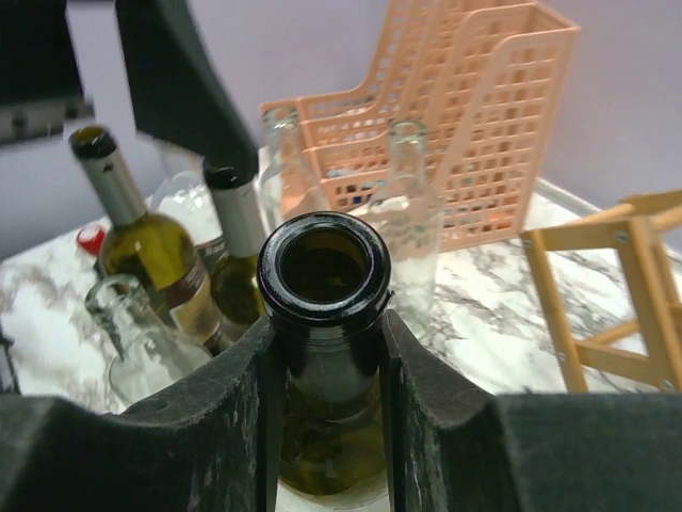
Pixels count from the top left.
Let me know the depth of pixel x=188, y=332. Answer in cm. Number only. 41.3
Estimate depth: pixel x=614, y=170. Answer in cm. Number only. 61.3
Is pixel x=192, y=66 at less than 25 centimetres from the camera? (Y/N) Y
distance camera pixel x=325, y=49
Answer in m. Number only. 0.864
